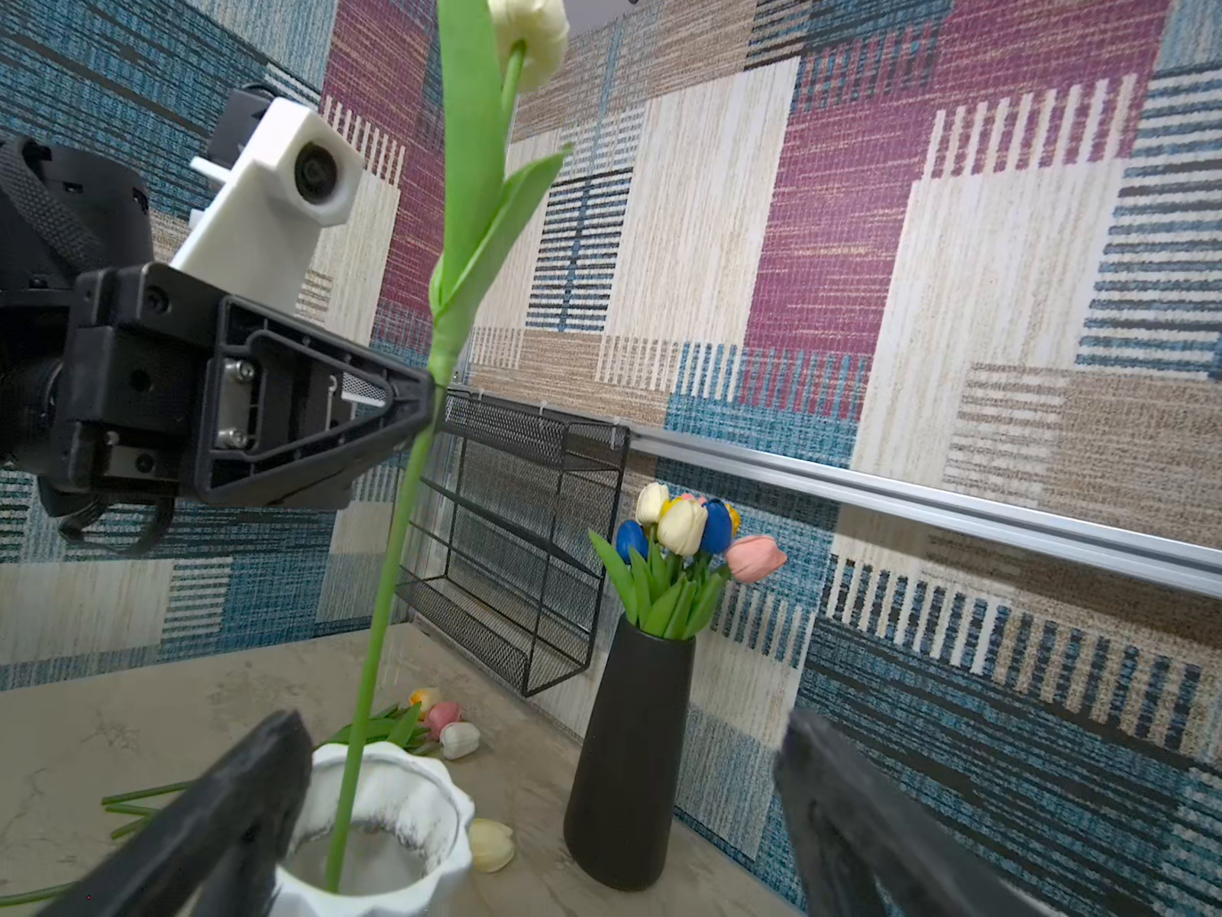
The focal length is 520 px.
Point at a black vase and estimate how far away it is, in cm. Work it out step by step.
Position in the image: (619, 810)
Endpoints: (582, 746), (679, 762)
Size in the image = sqrt((679 - 582)^2 + (762 - 746)^2) = 98 px
True size: about 8.8 cm
Distance = focal length * true size / size in the image = 520 * 8.8 / 98 = 46.7 cm
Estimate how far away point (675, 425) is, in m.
0.655
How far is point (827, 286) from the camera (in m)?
0.546
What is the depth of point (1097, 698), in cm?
40.6
